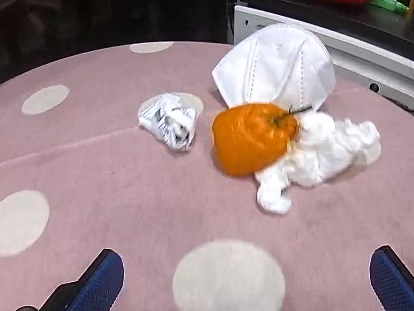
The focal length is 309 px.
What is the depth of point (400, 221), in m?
0.226
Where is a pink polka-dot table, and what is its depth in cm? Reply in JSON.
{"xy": [85, 188], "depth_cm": 23.5}
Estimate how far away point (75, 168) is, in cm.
25.1
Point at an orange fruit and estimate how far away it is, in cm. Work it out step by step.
Location: (253, 138)
Opposite edges: (213, 148), (299, 126)
Span in the image = √((299 − 213)² + (148 − 126)²) = 89 px
Actual span ≈ 7.0 cm
Distance from the camera = focal length × actual span / span in the image = 309 × 7.0 / 89 = 24.3 cm
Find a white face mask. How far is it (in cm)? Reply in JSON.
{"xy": [276, 67], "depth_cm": 28.1}
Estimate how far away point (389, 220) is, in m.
0.226
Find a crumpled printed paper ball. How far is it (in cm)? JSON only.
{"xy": [170, 123], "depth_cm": 26.6}
